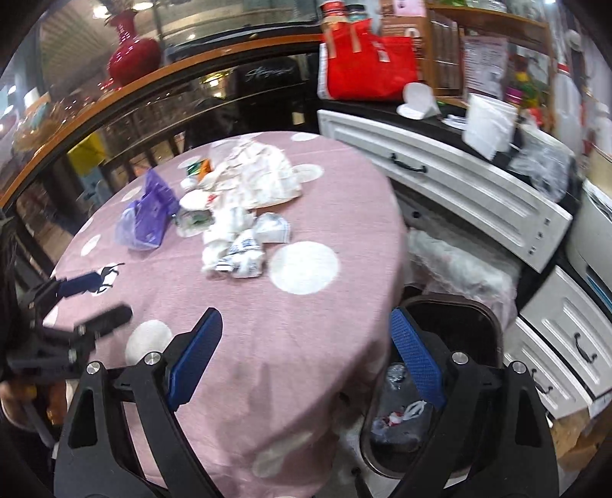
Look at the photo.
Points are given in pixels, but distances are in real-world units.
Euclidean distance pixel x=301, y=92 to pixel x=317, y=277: 54.3 inches
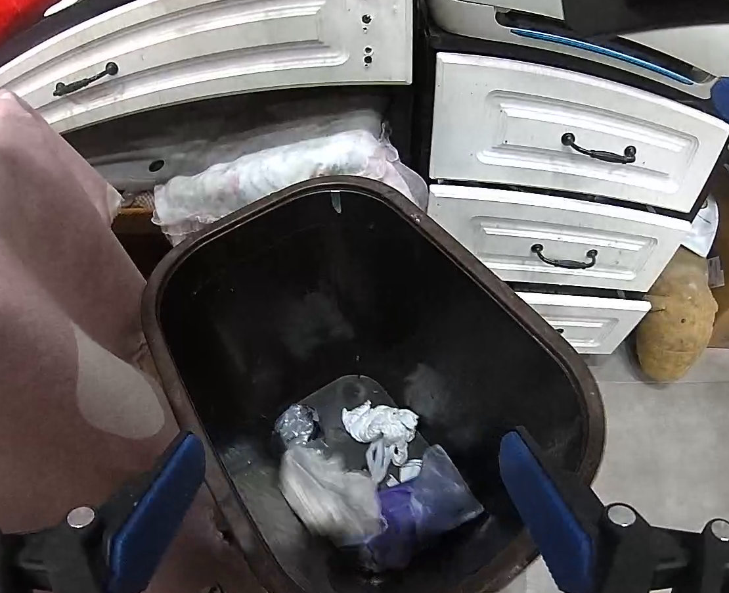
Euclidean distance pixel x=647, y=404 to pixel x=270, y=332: 32.3 inches
